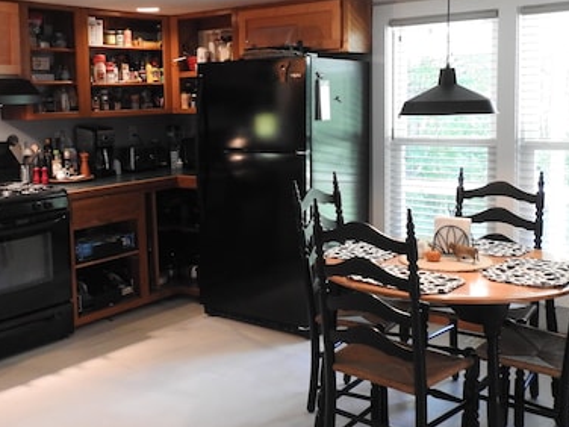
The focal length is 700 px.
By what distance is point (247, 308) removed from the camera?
4.58 meters

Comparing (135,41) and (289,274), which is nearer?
(289,274)

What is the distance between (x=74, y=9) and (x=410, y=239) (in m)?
3.14

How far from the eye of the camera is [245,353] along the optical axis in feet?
13.5

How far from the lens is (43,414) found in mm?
3318

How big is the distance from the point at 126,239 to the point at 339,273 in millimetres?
2457

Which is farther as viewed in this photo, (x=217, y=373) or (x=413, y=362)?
(x=217, y=373)

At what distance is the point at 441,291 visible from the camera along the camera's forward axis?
8.89 ft

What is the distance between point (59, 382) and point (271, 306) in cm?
138

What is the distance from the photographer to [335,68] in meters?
4.32

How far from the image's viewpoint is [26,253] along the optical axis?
13.1 ft

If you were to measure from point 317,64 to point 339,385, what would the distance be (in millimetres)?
1808

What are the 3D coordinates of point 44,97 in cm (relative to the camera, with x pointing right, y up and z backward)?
(-163, 78, -462)

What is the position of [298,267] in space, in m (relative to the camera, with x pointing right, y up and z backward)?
(0.08, -0.32, -4.29)

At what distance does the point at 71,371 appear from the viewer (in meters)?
3.82

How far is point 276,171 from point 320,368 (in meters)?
1.31

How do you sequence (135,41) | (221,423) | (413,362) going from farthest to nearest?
(135,41)
(221,423)
(413,362)

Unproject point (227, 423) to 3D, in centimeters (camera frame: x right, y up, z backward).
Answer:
(-26, -95, -327)

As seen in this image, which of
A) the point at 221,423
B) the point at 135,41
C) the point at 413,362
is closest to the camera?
the point at 413,362

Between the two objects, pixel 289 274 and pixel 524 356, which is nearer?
pixel 524 356

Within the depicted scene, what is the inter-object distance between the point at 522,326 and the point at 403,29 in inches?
86.2

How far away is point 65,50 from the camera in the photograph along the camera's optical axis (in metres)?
4.60

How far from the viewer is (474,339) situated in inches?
178
